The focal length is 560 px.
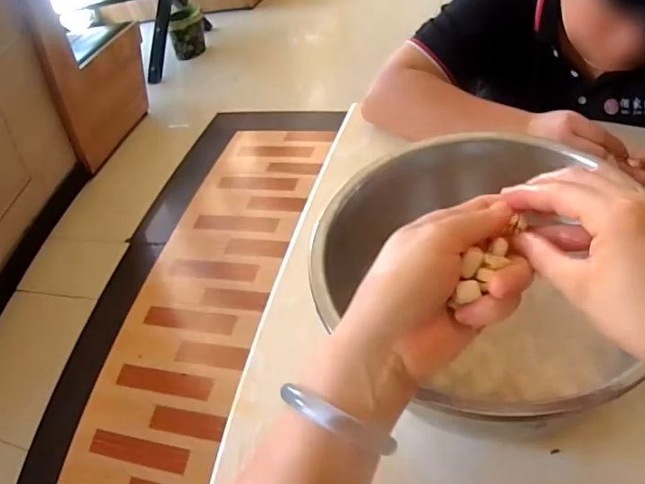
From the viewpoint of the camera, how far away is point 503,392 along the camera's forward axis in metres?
0.398

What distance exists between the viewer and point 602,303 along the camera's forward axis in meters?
0.244

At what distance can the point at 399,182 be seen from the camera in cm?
41.6

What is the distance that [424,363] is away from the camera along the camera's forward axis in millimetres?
286

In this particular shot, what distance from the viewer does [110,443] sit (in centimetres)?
126.6

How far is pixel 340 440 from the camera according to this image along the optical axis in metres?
0.272

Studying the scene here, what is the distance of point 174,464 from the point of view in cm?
120.9

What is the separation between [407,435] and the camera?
42.1 centimetres
